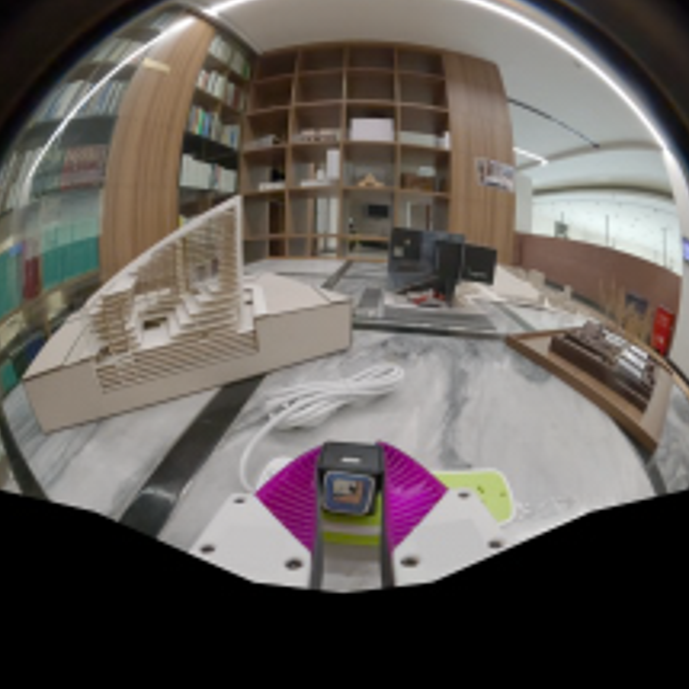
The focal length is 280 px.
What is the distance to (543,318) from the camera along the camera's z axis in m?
0.742

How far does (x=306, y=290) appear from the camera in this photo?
52.0 centimetres

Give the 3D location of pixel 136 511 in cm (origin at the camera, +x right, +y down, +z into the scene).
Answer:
(-18.6, 15.1, 15.8)

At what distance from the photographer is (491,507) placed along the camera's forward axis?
163 mm

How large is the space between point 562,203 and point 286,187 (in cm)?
684.6

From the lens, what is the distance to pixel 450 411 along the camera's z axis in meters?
0.330

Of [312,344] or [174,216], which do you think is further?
[174,216]

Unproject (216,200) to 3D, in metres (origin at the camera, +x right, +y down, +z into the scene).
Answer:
(-1.304, -1.460, 2.359)

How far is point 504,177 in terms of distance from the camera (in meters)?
2.183

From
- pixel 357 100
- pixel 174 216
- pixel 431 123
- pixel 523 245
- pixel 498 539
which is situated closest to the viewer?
pixel 498 539

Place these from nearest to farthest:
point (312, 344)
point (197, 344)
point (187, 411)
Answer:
point (187, 411) → point (197, 344) → point (312, 344)

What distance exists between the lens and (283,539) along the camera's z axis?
7.2 centimetres

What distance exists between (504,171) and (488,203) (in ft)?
1.549

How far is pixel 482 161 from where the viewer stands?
2.160 meters

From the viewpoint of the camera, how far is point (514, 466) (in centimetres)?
23.2

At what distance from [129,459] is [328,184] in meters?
2.831

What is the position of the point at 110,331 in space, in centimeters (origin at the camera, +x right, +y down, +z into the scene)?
(-28.1, -1.4, 24.6)

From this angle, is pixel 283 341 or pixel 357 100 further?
pixel 357 100

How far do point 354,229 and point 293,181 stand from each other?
3.548m

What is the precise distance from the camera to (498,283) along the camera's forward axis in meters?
1.035

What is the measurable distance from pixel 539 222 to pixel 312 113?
6621 millimetres

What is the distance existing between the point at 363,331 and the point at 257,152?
297.2 cm

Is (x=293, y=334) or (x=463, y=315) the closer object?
(x=293, y=334)
